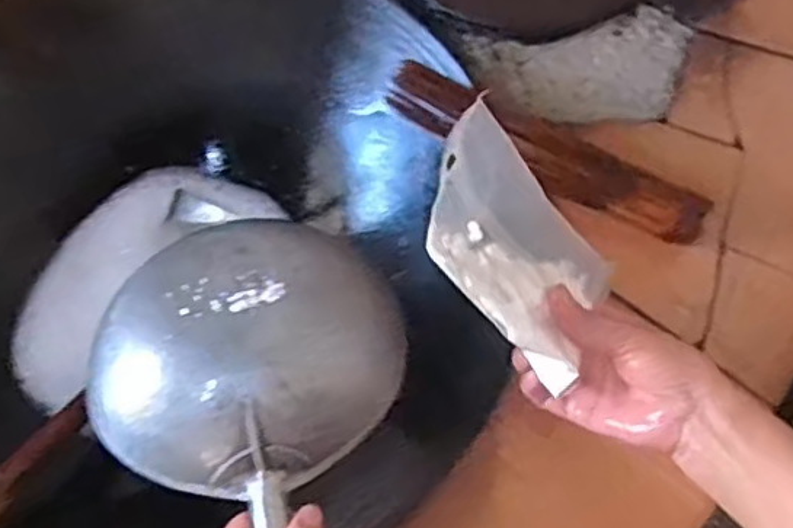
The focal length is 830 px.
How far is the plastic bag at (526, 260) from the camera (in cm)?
50.2
